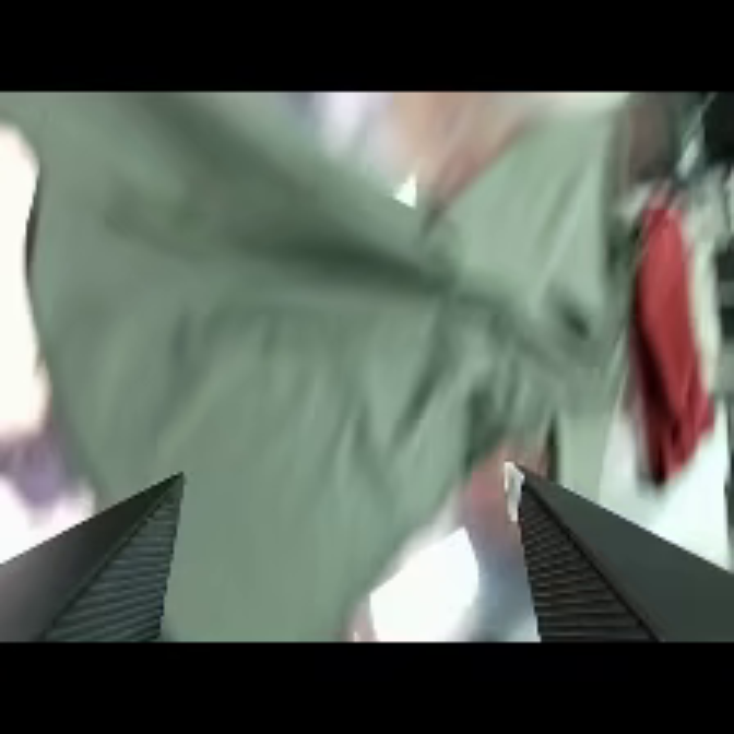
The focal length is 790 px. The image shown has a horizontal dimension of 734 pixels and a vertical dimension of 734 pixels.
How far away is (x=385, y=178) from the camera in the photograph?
522 millimetres

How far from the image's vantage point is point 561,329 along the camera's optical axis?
73.3 centimetres

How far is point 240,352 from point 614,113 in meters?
0.617

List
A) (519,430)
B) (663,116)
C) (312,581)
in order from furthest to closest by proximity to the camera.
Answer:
1. (663,116)
2. (519,430)
3. (312,581)

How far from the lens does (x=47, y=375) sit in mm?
334

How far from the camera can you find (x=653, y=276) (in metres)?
0.827

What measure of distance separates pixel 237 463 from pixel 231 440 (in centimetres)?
1.3

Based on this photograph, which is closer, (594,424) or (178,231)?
(178,231)

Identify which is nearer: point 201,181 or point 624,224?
point 201,181

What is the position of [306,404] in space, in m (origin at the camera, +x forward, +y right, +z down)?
(0.459, -0.021, 0.015)

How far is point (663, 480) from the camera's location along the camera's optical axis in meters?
0.920

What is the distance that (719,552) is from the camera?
3.903 ft

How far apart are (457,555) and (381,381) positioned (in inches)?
6.48

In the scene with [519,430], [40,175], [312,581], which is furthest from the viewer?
[519,430]

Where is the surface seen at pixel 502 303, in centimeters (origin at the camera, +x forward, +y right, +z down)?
(64.5, 13.1, -6.3)

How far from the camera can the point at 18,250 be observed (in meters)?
0.324

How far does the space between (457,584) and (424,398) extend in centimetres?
15.1

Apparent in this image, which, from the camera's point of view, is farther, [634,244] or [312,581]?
[634,244]

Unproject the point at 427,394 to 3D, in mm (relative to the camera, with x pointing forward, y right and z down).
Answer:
(558, 60, 11)

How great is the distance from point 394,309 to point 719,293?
0.818 m

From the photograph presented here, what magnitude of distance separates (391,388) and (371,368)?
0.081 ft

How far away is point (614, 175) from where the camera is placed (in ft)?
2.777

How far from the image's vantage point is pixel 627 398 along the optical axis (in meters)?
0.865
